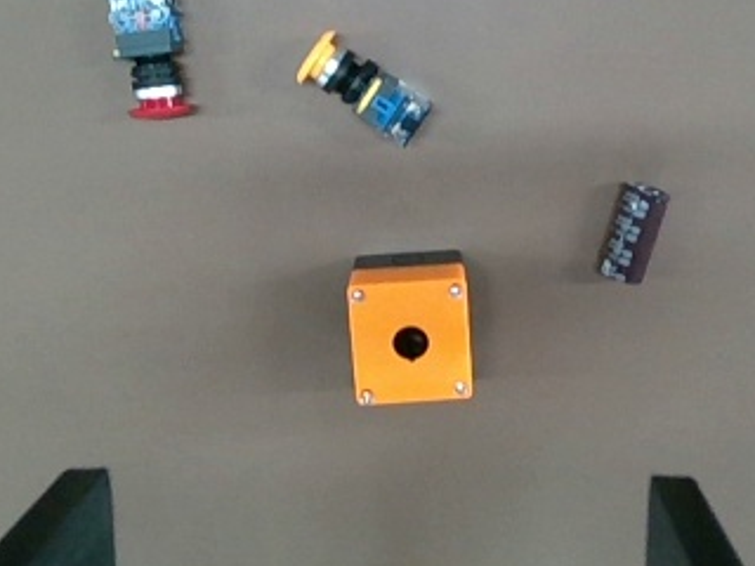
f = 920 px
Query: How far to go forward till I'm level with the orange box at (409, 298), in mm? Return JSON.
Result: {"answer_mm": 382}
